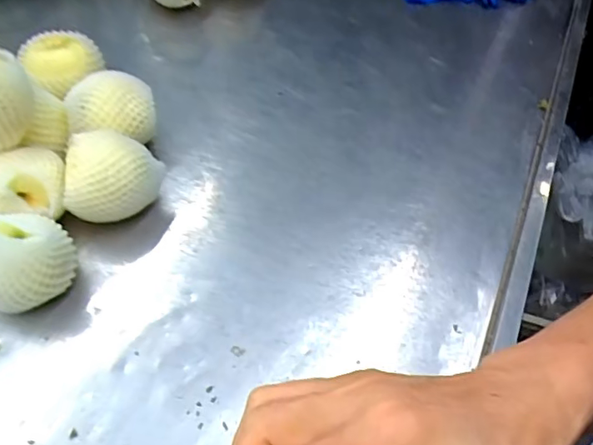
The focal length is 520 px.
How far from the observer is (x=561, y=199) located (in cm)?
99.4

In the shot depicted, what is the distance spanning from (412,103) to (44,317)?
1.781ft

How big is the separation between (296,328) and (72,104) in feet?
1.127

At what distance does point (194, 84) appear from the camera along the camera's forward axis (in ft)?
2.417

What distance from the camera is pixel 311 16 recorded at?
885mm

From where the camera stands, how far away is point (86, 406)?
440mm

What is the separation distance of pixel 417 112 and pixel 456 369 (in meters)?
0.385

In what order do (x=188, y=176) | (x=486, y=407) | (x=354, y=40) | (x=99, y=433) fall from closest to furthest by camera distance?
(x=486, y=407) → (x=99, y=433) → (x=188, y=176) → (x=354, y=40)

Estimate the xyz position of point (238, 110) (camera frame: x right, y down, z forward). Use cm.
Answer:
(-7.9, -15.2, 70.9)

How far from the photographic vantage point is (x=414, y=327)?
0.508m

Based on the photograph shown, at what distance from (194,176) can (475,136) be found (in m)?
0.381

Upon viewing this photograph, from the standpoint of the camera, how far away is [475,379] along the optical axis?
0.218 metres

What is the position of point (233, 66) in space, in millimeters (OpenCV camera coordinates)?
(-92, -229, 762)

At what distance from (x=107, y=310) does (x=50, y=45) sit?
1.133 ft

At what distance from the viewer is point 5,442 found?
1.368 feet

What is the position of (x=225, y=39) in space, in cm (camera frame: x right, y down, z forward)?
(-10.8, -27.7, 79.0)

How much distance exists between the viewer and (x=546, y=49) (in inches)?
31.17

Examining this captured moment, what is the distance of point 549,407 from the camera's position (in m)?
0.210

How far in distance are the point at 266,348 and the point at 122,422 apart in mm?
137

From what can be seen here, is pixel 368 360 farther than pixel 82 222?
No

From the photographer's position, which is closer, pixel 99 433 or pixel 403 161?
pixel 99 433

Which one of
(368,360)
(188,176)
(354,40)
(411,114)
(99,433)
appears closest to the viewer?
(99,433)

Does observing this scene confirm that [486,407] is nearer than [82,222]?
Yes
